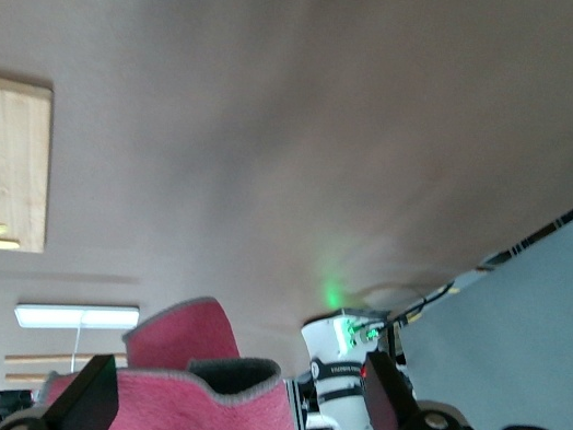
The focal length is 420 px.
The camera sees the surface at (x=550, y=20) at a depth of 425 mm.
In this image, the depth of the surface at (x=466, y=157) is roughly 603 mm.
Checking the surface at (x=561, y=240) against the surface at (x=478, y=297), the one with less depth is the surface at (x=561, y=240).
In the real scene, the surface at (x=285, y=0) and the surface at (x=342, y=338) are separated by 883 mm, point to point.
